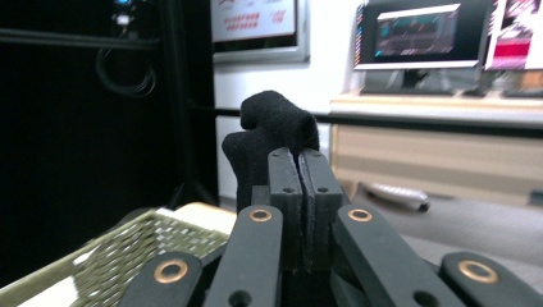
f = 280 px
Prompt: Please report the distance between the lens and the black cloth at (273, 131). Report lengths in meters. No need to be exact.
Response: 0.13 meters

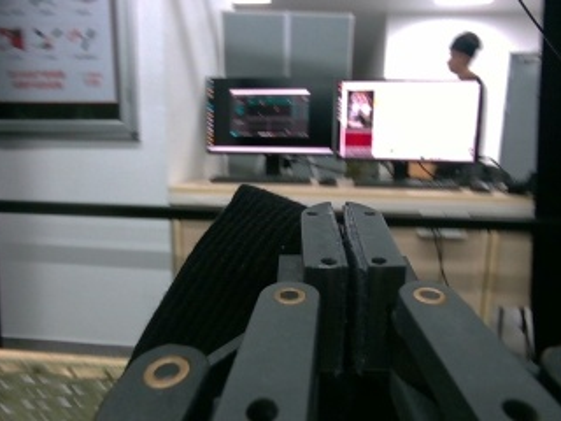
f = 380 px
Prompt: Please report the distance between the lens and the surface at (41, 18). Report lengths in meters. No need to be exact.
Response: 1.39 meters

